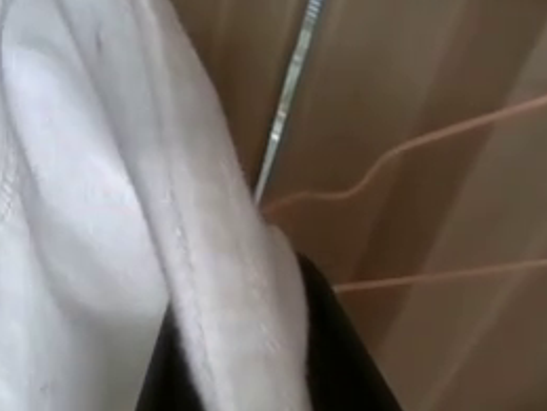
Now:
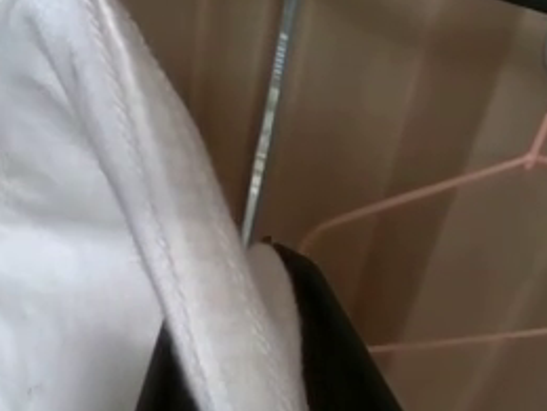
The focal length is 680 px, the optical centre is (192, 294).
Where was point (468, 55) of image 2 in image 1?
out of view
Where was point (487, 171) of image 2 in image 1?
[531, 97]
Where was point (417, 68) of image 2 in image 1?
out of view
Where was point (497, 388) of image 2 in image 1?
[513, 320]
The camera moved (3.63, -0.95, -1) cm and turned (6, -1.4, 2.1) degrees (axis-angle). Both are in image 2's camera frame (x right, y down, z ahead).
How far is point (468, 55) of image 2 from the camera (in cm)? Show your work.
Same point in image 1: out of view, so can't triangulate
Estimated depth ≈ 50.6 cm
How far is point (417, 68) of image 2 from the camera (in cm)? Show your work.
Same point in image 1: out of view, so can't triangulate
Estimated depth ≈ 53.4 cm
